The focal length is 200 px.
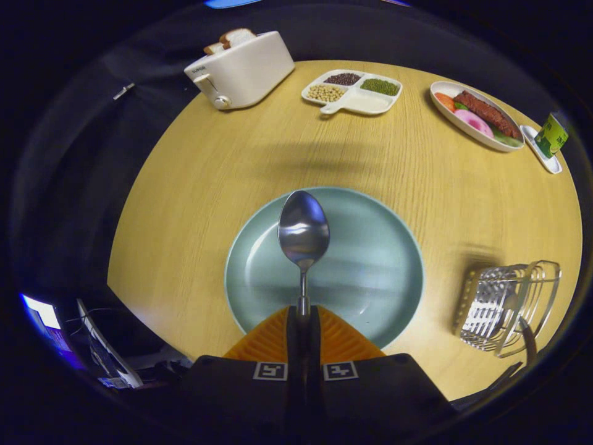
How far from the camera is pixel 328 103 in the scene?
0.266m

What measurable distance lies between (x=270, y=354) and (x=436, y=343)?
196 millimetres

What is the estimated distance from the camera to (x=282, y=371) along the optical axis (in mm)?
59

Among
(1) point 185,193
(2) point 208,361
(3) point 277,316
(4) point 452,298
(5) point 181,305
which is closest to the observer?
(2) point 208,361

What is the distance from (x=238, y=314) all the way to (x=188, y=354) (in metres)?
0.158

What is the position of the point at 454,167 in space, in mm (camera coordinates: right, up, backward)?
(209, 87, -199)

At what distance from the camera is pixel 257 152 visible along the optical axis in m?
0.288

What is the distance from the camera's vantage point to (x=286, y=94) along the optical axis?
333mm

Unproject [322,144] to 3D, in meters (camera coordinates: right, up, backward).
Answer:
(0.034, 0.124, -0.261)

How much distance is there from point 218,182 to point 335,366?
295 millimetres

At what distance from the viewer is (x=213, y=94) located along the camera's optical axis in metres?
0.295

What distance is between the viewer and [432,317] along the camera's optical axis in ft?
0.513

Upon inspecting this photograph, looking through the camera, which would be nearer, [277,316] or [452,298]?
[277,316]

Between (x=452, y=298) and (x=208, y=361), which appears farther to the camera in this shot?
(x=452, y=298)

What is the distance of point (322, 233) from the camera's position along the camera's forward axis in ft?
0.486

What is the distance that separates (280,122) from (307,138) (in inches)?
2.89

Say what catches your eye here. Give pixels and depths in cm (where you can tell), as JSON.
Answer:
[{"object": "spoon", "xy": [303, 232], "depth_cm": 14.8}, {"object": "wire cutlery holder", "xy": [505, 309]}, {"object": "table", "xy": [202, 186], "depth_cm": 29.4}, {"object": "plate", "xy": [375, 272], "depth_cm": 18.7}]

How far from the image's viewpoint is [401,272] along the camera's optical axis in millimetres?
177
